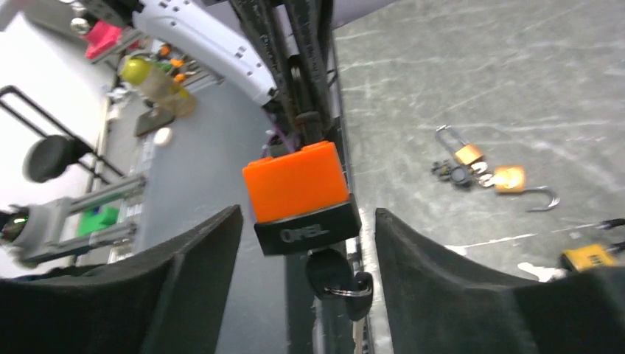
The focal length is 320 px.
Determine how far the end effector tips are from the black-headed key at 329,269. 2.8 centimetres.
